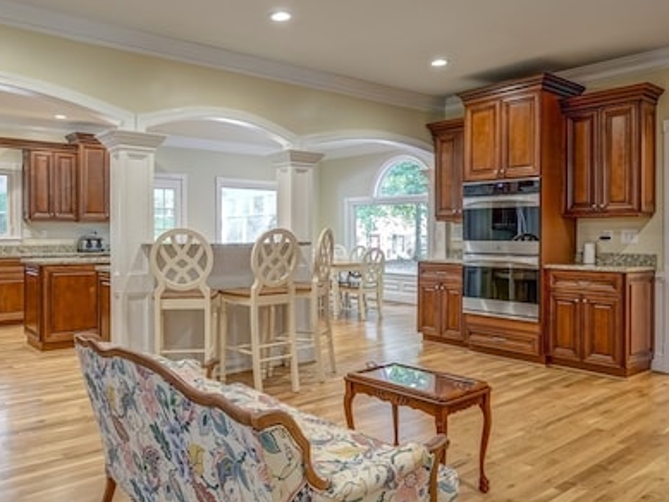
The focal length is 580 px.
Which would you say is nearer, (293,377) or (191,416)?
(191,416)

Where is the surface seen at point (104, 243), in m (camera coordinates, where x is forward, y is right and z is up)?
(8.16, -3.39, 0.11)

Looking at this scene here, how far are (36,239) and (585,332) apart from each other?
22.7ft

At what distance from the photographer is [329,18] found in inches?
168

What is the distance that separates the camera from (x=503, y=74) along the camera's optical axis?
6.00 metres

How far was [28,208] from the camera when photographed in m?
7.46

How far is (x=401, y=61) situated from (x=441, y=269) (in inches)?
90.5

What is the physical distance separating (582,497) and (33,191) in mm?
7298

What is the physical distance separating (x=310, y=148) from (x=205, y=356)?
8.33 feet

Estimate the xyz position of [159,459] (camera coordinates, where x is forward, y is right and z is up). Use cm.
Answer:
(189, -60, -71)

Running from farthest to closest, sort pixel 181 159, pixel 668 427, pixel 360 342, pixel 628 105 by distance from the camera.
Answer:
pixel 181 159, pixel 360 342, pixel 628 105, pixel 668 427

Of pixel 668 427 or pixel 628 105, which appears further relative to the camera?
pixel 628 105

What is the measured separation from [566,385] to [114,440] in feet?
12.3

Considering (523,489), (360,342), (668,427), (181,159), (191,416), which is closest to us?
(191,416)

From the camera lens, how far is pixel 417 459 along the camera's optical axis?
1.67m

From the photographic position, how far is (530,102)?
5497mm

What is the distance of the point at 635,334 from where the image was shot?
16.9ft

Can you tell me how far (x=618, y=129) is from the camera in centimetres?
538

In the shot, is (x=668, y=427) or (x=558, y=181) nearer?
(x=668, y=427)

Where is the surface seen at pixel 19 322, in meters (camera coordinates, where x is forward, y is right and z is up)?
(7.34, -4.22, -0.96)

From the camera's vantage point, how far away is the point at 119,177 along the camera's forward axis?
4.39 m

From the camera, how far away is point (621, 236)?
18.5ft

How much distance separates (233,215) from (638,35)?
22.5 ft
